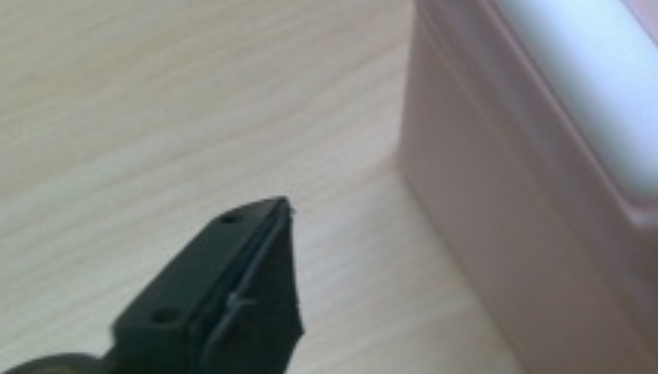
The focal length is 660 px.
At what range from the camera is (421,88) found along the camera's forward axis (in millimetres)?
184

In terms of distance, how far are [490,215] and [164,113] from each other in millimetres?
145

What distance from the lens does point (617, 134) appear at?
10.7 cm

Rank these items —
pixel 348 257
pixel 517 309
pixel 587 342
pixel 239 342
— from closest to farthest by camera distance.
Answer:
pixel 239 342 → pixel 587 342 → pixel 517 309 → pixel 348 257

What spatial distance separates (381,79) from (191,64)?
7.7 centimetres

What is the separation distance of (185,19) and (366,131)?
0.088 metres

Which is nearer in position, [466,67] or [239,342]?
[239,342]

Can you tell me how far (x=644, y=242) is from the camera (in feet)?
0.360

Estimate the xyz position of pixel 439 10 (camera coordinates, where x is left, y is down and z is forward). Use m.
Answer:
(-0.023, -0.037, 0.135)

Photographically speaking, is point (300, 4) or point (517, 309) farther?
point (300, 4)

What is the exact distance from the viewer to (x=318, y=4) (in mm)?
287

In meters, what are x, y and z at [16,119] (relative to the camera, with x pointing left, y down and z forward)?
(0.117, -0.026, 0.274)

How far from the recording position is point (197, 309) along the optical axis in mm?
73

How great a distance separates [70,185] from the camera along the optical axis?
26.6cm

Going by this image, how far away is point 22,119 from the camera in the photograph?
274 millimetres

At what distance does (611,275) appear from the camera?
123 millimetres

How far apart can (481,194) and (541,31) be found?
0.079m

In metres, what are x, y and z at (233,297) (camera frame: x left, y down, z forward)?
(0.011, 0.013, 0.080)

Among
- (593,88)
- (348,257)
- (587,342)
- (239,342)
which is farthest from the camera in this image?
(348,257)

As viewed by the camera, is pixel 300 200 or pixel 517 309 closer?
pixel 517 309

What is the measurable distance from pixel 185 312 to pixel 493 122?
3.62 inches

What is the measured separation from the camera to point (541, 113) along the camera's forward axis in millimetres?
118

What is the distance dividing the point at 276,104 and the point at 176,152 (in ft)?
0.141
